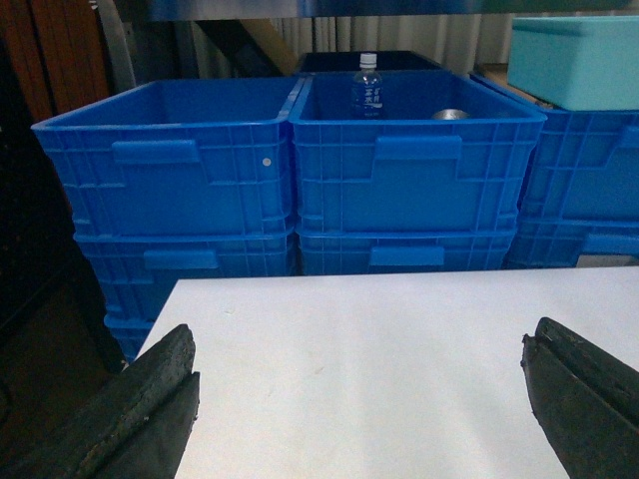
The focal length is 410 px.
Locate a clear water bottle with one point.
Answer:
(368, 89)

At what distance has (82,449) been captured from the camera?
0.066 metres

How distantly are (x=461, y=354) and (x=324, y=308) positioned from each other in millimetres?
170

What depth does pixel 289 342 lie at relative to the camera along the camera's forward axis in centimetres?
46.3

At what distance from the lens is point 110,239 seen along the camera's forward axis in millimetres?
559

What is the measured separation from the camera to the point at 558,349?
8.8 cm

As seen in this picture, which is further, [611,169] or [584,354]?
[611,169]

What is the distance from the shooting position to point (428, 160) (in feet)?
1.672

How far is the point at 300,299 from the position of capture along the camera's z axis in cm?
52.9

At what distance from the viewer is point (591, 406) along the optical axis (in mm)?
77

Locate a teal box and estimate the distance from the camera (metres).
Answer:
(578,60), 0.480 metres

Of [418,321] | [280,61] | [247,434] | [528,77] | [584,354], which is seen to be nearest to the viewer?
[584,354]

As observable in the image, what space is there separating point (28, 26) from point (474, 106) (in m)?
0.851

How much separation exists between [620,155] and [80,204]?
72.8 cm

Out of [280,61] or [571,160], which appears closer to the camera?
[571,160]

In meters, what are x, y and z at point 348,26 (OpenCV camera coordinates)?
(0.098, -1.022, 1.866)

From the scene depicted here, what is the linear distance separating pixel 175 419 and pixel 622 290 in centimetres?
61.0

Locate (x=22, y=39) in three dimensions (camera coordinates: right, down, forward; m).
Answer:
(-0.589, -0.401, 0.783)

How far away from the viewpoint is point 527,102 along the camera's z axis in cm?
57.4
